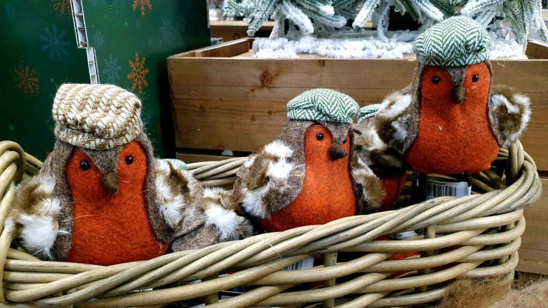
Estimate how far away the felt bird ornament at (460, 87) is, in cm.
54.1
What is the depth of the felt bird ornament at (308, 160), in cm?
48.8
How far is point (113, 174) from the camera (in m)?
0.436
